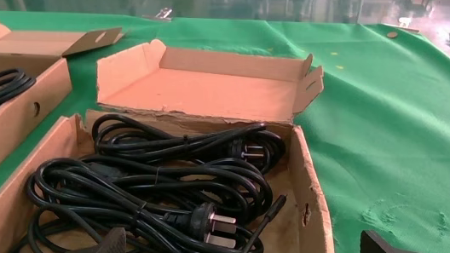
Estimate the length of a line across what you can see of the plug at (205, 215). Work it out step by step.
Actual size: about 2.8 cm
Opposite edges: (195, 238), (212, 203)
Size in the image = sqrt((212 - 195)^2 + (238 - 203)^2) = 39 px
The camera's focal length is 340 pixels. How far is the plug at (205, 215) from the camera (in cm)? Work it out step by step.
Distance = focal length * actual size / size in the image = 340 * 2.8 / 39 = 24.4 cm
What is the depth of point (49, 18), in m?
0.758
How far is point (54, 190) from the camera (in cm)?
27.2
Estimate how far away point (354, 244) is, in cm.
27.4
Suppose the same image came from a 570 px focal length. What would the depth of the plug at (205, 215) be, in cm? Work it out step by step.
Distance = focal length * actual size / size in the image = 570 * 2.8 / 39 = 40.9 cm
